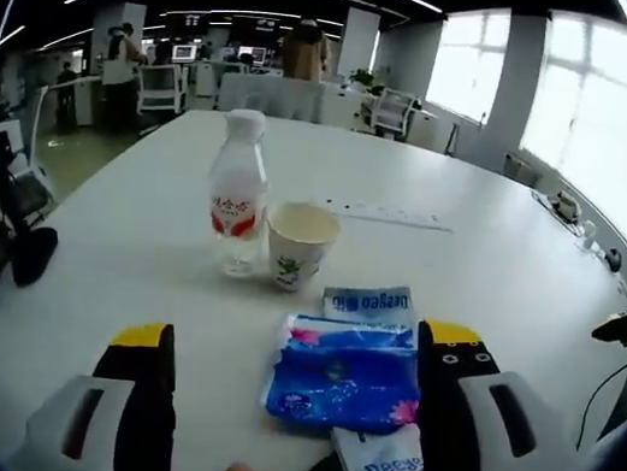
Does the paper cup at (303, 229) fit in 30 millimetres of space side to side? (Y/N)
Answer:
N.
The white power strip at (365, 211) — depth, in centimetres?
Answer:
Its depth is about 44.6 centimetres.
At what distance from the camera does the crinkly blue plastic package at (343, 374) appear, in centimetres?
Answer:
16.6 centimetres.
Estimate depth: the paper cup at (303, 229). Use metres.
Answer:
0.269 metres from the camera.
